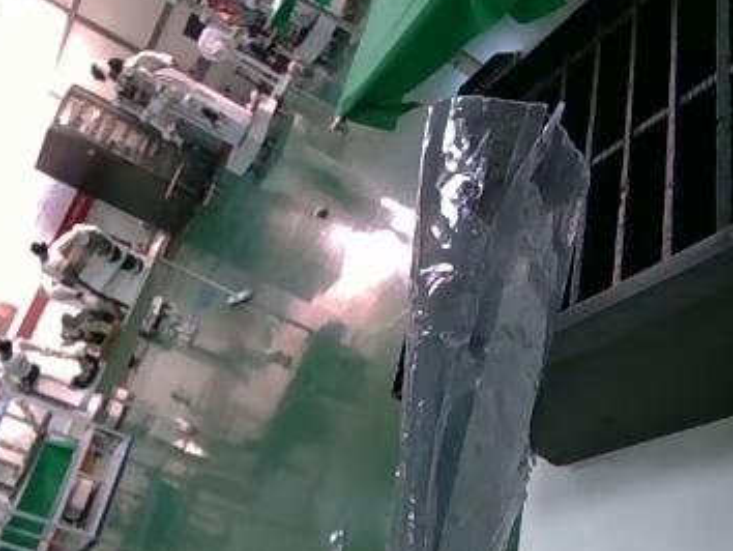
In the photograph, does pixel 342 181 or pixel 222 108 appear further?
pixel 222 108

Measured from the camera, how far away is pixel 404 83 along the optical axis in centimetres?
186.1

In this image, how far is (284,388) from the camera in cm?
380.8

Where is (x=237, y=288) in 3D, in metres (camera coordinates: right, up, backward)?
(-0.855, -0.097, -5.417)

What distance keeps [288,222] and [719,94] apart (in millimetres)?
4625

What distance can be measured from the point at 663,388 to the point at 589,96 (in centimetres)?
25.1

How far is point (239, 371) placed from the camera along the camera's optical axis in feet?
15.110

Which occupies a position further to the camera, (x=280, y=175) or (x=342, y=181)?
(x=280, y=175)

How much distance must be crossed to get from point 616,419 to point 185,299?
643.9cm

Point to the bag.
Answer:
[477,330]

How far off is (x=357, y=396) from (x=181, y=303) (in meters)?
4.112

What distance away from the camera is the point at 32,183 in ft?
24.677

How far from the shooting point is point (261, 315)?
15.298ft

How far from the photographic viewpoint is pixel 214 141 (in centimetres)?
690.3

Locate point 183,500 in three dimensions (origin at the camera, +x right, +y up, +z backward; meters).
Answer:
(-1.022, -1.255, -4.460)

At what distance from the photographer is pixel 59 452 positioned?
599.9 centimetres

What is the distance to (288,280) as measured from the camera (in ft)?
14.801

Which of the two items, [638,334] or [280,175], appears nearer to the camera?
[638,334]
